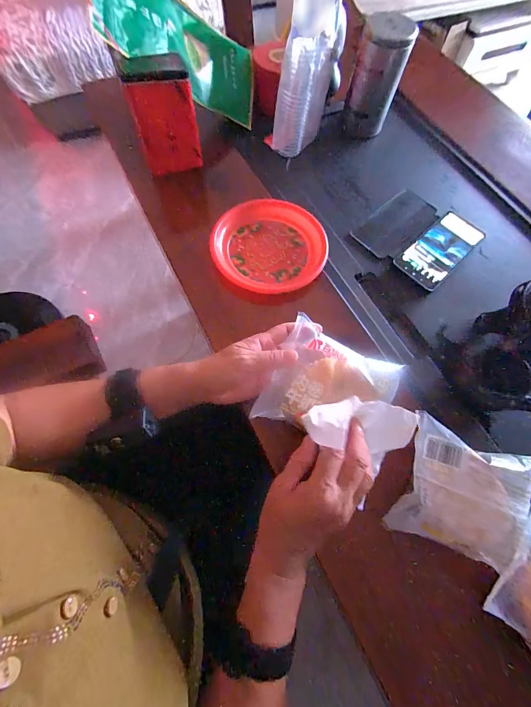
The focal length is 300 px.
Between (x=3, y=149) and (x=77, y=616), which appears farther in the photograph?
(x=3, y=149)

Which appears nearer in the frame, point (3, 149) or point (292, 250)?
point (292, 250)

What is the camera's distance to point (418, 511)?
303mm

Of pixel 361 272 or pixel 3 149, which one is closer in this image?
pixel 361 272

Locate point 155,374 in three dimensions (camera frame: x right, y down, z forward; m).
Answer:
(-0.124, 0.024, 0.338)

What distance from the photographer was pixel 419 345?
1.417ft

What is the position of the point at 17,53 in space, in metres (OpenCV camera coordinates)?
(-1.048, -1.273, 1.273)

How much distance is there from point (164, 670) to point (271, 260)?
1.536ft

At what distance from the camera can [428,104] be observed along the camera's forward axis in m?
0.695

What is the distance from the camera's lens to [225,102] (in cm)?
55.0

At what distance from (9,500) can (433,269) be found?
57.3cm

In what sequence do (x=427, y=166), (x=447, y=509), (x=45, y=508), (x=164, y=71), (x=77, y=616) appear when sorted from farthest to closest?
(x=427, y=166) → (x=164, y=71) → (x=447, y=509) → (x=45, y=508) → (x=77, y=616)

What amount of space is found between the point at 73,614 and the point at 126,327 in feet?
3.564

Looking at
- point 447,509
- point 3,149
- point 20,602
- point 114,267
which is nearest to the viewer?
point 20,602

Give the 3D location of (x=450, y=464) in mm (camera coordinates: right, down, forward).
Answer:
(185, 112, 302)

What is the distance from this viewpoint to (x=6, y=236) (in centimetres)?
140.5

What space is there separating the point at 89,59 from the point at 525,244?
1.787 meters

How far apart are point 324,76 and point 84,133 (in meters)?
1.489

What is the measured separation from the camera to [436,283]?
464 mm

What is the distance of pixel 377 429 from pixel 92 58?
1.865 m

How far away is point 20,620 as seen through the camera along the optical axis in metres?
0.188

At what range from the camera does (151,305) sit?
1.207 m

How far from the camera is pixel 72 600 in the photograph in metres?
0.208
